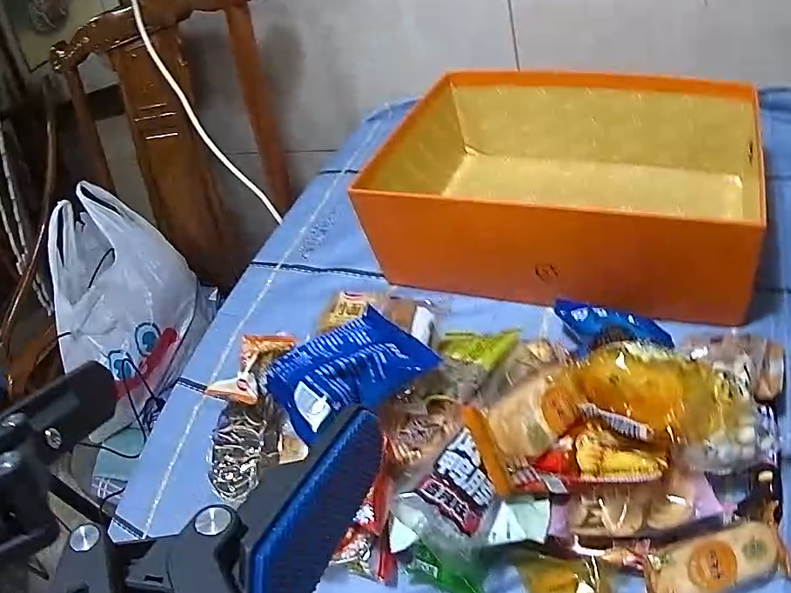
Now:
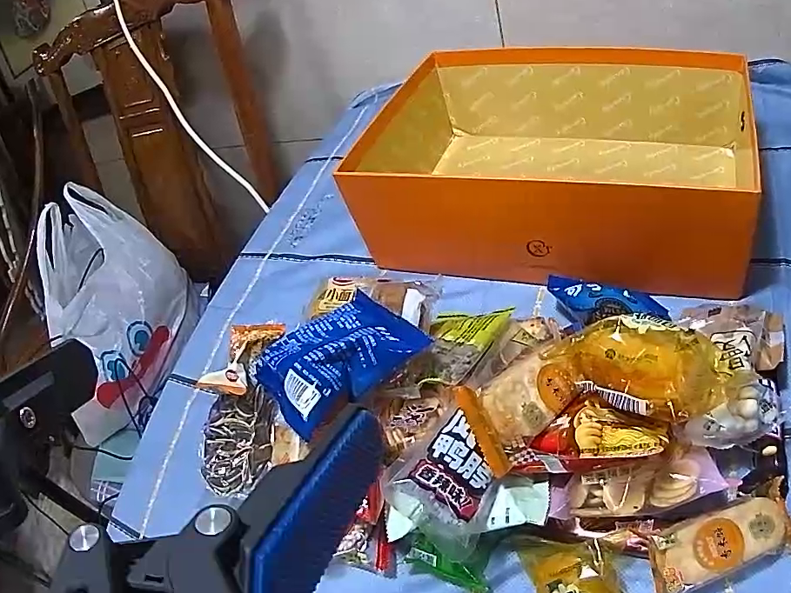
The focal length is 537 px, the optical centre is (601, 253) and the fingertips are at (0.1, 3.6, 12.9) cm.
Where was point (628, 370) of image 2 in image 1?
[630, 395]
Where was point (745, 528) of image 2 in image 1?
[738, 550]
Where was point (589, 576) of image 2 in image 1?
[586, 592]
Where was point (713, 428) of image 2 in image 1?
[711, 453]
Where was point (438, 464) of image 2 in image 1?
[443, 480]
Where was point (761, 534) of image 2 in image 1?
[754, 557]
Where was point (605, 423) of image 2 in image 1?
[606, 446]
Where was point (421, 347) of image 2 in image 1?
[430, 365]
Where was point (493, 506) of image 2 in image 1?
[495, 522]
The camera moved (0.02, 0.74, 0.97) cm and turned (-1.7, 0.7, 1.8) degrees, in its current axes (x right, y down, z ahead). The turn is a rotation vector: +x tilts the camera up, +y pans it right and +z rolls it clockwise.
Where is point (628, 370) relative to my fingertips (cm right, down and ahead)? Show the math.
Match in image 1: (630, 395)
Lens distortion: small
Without the rotation = (630, 395) rotated by (1.7, -0.7, -1.8) degrees = (627, 377)
Shift in y = 377 - 370 = 7 px, too small to triangulate
Depth by eye ~ 28.6 cm
Right of the camera = (x - centre x) * depth / focal length = (628 - 601) * 28.6 / 537 = 1.4 cm
Down from the camera = (y - centre y) * depth / focal length = (370 - 253) * 28.6 / 537 = 6.2 cm
From the fingertips = (right, down, depth) - fingertips = (1.4, 6.2, 28.6) - (0.1, 3.6, 12.9) = (1.3, 2.6, 15.7) cm
Between the fingers? no
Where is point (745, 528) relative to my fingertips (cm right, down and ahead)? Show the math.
Match in image 1: (738, 550)
Lens distortion: too large to triangulate
Depth by eye ~ 28.0 cm
Right of the camera ~ 8.5 cm
Down from the camera ~ 16.3 cm
From the fingertips = (right, down, depth) - fingertips = (8.5, 16.3, 28.0) - (0.1, 3.6, 12.9) = (8.4, 12.7, 15.1) cm
Between the fingers? no
